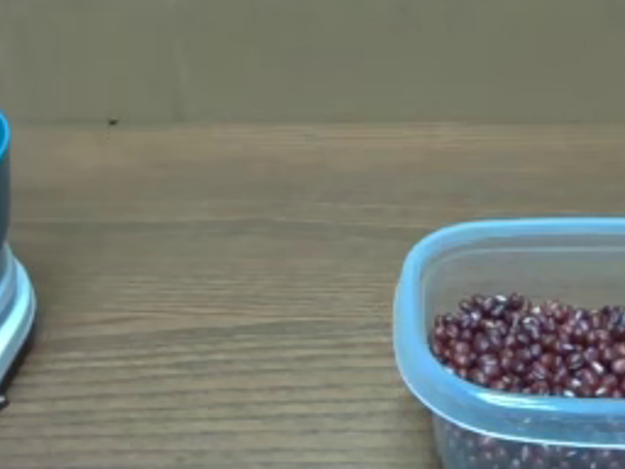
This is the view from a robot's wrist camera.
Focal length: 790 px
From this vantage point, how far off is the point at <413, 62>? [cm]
59.7
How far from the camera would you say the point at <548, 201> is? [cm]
50.7
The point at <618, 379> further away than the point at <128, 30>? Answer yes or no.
no
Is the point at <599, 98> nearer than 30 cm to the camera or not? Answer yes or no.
no
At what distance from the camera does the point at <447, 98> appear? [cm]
61.0
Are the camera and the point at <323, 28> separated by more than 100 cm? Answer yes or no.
no
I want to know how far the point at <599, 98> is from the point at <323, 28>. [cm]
22.0
